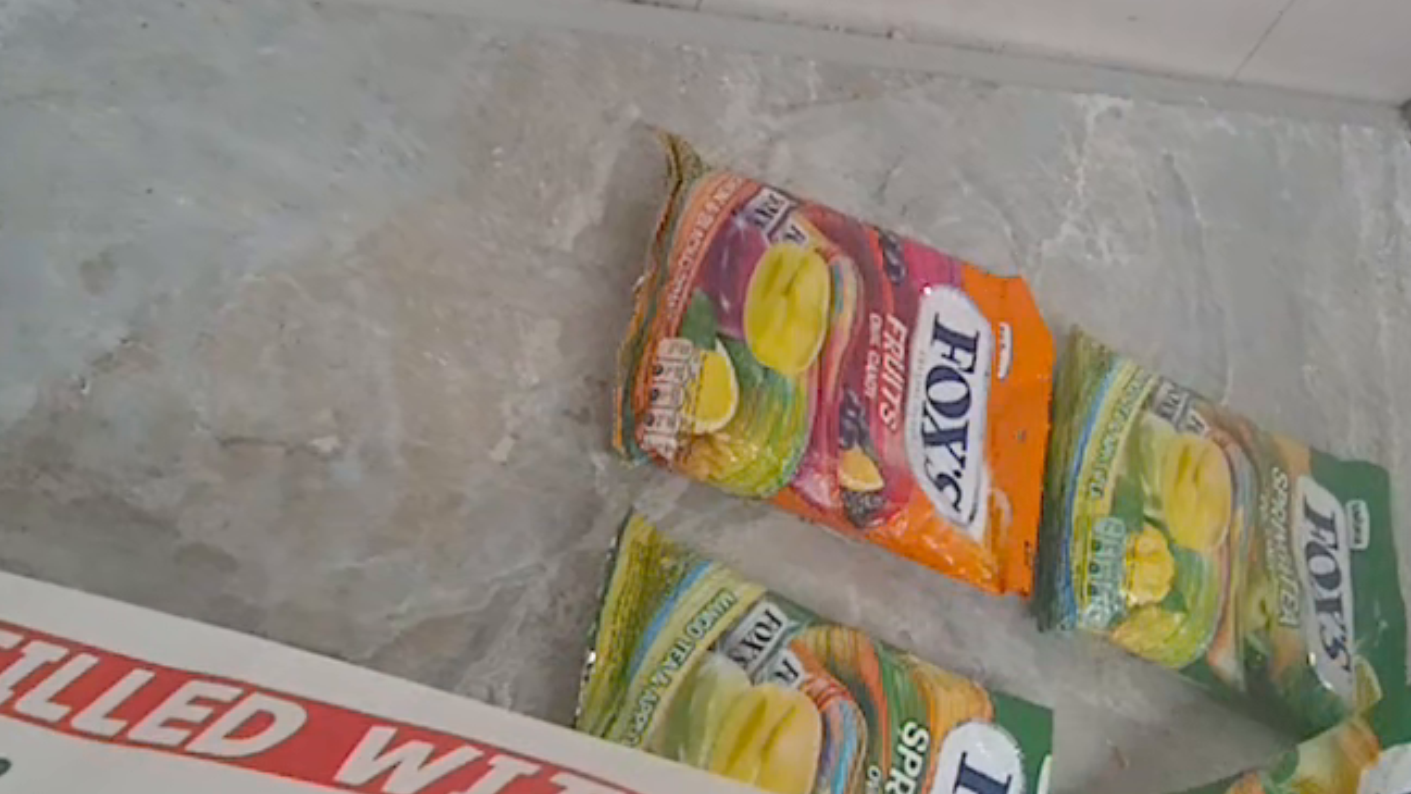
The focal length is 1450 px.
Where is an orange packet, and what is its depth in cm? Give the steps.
Position in the image: (829, 360)
Endpoints: (641, 291), (1045, 446)
Apparent size = √((1045 − 641)² + (446 − 291)²) = 433 px
Real size ≈ 16.3 cm
Distance = focal length × real size / apparent size = 1450 × 16.3 / 433 = 54.6 cm
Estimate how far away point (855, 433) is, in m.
0.510
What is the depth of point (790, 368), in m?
0.495
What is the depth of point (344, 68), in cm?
50.6
